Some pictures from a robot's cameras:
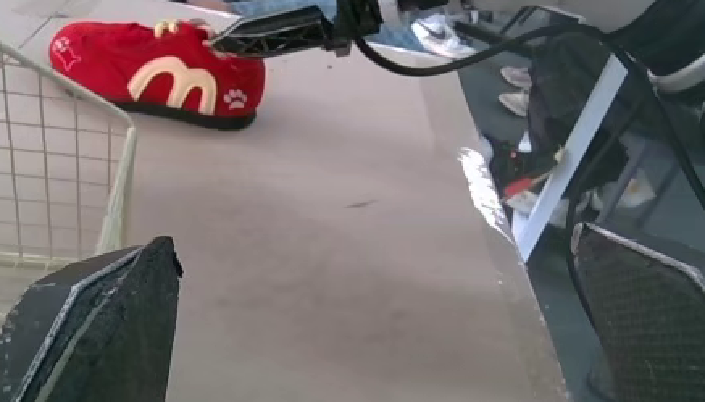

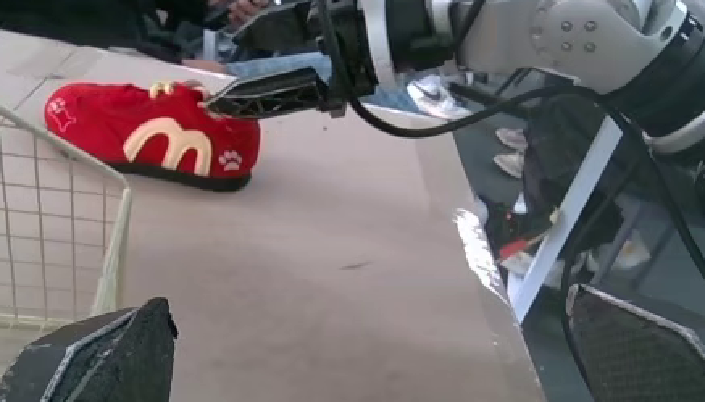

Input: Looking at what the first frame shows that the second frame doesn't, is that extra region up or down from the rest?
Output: Down.
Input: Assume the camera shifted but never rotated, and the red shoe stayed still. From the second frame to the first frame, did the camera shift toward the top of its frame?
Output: No.
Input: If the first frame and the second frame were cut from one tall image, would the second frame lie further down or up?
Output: Up.
